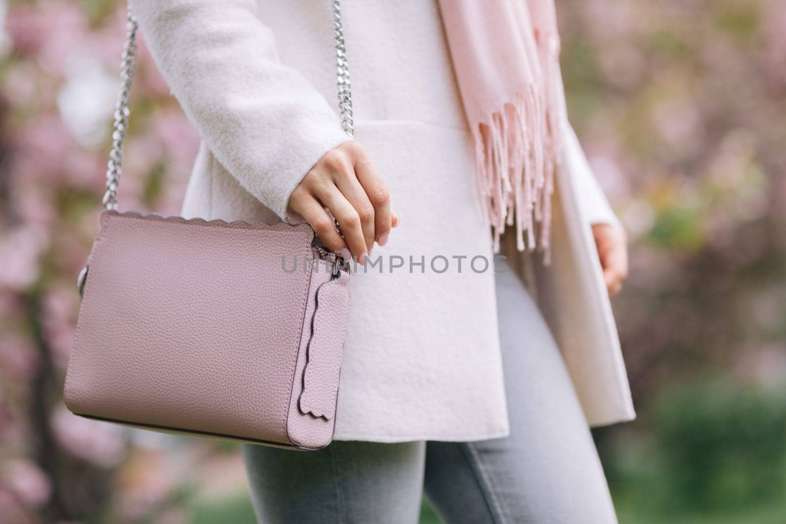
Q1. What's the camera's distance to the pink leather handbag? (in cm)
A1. The pink leather handbag appears at a camera distance of 101.5 cm.

